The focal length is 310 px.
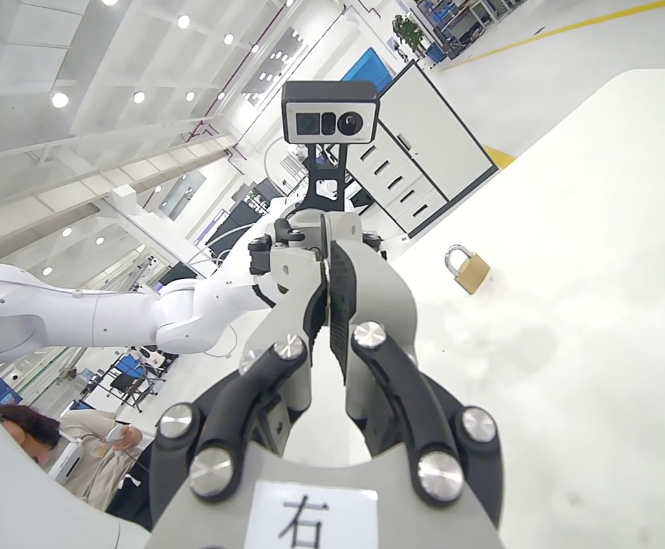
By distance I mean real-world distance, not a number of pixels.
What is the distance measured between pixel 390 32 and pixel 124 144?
5345 millimetres

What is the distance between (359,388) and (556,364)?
10.30 inches

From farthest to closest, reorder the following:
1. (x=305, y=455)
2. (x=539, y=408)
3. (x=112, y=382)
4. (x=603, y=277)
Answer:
(x=112, y=382) → (x=305, y=455) → (x=603, y=277) → (x=539, y=408)

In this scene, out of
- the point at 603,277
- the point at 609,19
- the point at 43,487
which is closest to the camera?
the point at 603,277

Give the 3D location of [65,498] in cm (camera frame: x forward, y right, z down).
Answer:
(32.8, -31.9, 27.0)

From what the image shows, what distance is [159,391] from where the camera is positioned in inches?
192.88

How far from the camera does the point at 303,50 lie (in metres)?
5.781

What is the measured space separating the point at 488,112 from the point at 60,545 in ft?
12.245

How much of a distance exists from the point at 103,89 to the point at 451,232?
5083 millimetres

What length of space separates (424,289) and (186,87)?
640.2 centimetres

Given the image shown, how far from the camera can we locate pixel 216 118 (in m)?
6.058

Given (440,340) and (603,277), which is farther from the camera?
(440,340)

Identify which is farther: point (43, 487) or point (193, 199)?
point (193, 199)

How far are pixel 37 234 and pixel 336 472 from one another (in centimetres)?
521.8

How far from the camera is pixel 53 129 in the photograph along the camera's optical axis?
3.375m

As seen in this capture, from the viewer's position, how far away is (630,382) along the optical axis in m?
0.216

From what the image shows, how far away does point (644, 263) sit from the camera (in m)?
0.257

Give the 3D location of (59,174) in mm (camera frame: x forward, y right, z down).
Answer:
(3908, -3889, -1425)

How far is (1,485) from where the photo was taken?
27.5cm

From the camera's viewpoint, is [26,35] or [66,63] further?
[66,63]

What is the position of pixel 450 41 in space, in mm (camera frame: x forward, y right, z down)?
(5215, 2122, -4143)

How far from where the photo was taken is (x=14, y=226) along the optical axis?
126.24 inches

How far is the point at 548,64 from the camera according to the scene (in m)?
2.556
